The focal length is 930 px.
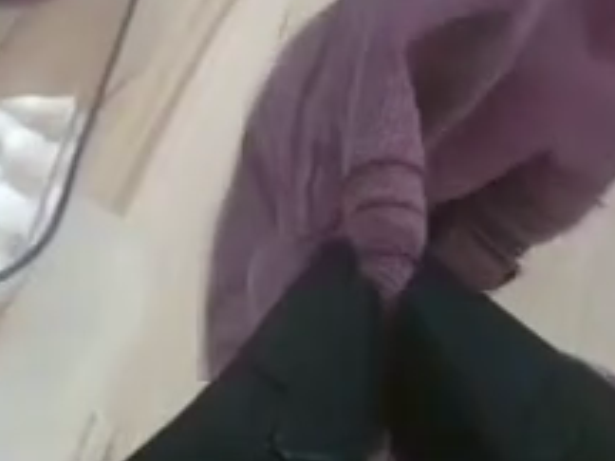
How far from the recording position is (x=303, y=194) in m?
0.11

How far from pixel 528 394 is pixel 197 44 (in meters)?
0.34

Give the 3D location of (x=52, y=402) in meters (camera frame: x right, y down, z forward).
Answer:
(-0.090, 0.060, 0.332)

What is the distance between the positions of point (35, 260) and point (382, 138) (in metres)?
0.26

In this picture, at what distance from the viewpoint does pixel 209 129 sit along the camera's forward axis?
1.256 ft

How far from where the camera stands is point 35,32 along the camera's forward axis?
37.1 cm

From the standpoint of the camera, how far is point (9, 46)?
0.36 m

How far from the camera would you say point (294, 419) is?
67mm

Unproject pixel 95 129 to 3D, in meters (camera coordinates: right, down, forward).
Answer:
(-0.085, -0.041, 0.367)

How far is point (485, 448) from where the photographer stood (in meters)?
0.07

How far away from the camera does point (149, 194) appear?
1.202 ft

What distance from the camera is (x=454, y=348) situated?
79 millimetres

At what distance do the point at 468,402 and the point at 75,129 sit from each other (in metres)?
0.31

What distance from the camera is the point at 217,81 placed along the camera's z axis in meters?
0.39

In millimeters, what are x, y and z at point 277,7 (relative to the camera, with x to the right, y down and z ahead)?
(-14, -102, 412)
